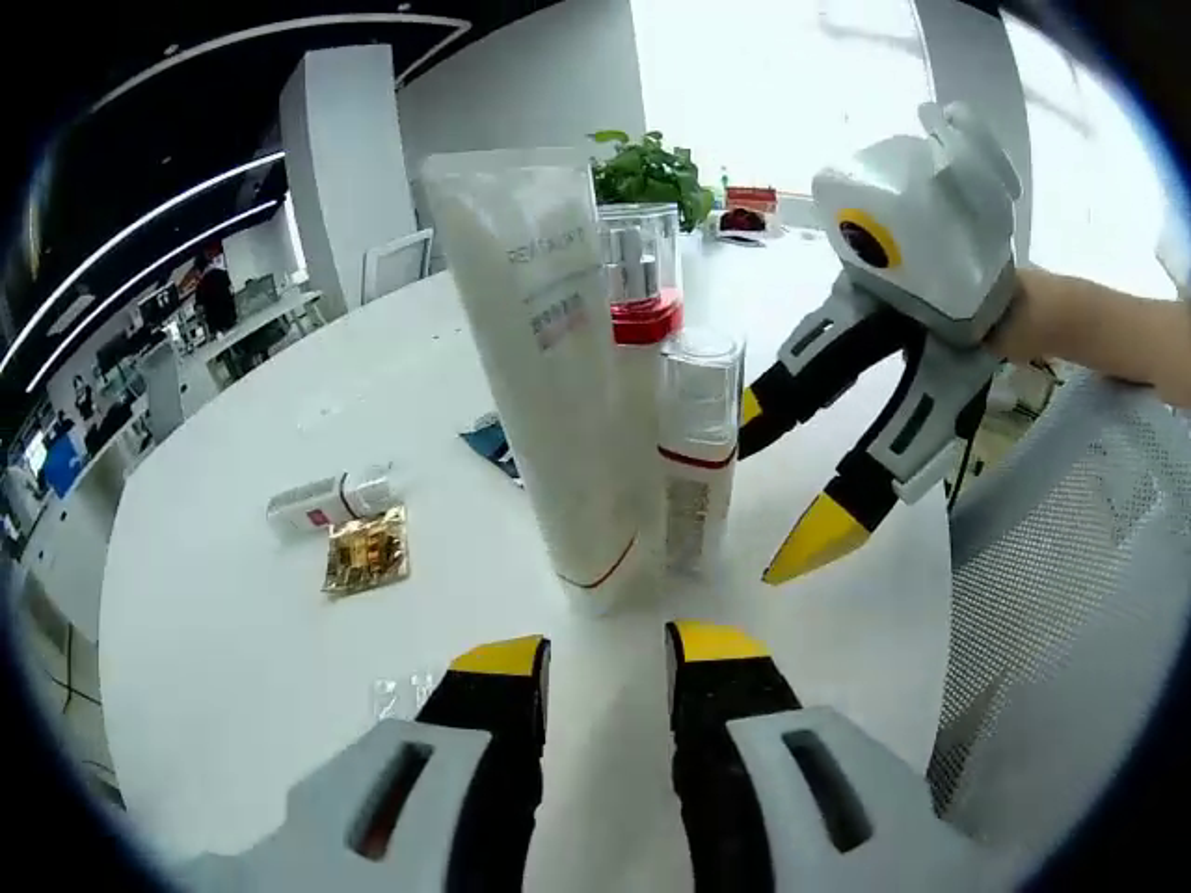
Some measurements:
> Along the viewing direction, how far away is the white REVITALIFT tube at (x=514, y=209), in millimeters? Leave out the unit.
79
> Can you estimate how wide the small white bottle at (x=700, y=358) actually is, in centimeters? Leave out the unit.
2.9
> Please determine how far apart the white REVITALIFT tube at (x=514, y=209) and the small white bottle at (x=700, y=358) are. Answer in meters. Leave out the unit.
0.074
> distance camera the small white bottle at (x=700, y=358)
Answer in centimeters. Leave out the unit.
12.4
